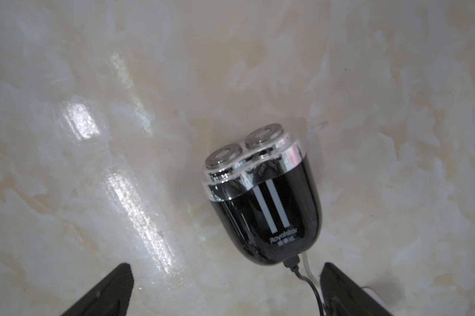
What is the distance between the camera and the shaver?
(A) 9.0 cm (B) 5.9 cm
(A)

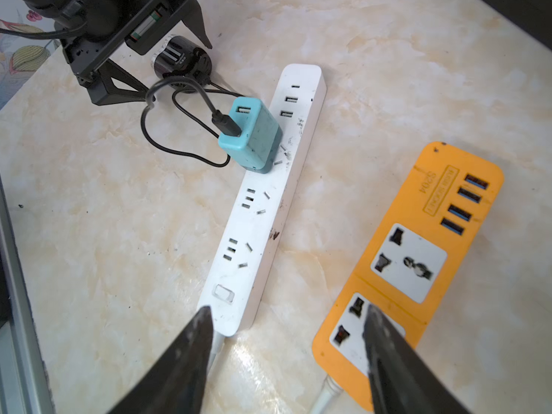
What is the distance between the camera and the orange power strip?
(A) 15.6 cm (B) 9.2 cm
(A)

